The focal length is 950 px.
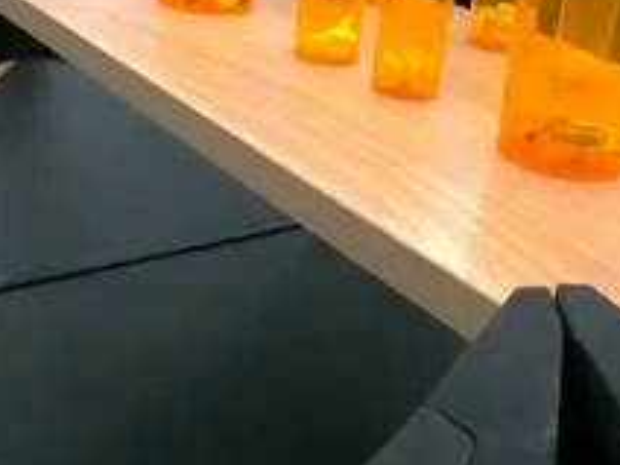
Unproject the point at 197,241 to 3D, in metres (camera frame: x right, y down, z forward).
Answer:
(-0.058, 0.004, 0.526)

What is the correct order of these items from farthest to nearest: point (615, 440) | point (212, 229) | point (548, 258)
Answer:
1. point (212, 229)
2. point (548, 258)
3. point (615, 440)

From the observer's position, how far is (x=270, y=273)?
499 millimetres

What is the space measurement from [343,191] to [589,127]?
0.071 meters

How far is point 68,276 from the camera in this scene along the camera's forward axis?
0.478 metres

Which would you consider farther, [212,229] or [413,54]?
[212,229]

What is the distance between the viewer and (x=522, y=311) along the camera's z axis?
0.314 ft

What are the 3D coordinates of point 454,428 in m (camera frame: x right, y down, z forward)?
(0.011, 0.014, 0.071)

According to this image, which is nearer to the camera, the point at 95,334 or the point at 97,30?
the point at 97,30

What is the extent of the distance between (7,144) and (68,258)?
159mm

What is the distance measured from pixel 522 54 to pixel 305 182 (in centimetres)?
7.1

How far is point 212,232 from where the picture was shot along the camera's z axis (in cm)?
53.5

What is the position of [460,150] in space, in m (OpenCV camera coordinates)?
(0.042, -0.023, 0.261)

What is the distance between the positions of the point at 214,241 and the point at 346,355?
0.124 meters

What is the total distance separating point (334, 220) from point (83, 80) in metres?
0.567

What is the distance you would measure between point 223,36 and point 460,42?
98 millimetres

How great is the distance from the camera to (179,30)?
0.344m

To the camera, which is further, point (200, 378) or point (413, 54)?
point (200, 378)

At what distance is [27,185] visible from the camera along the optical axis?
0.567 meters

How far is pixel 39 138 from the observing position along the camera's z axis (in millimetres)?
634

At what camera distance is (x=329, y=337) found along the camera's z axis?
1.471 feet

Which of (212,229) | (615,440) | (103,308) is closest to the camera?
(615,440)

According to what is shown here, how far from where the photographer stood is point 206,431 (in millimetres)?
379
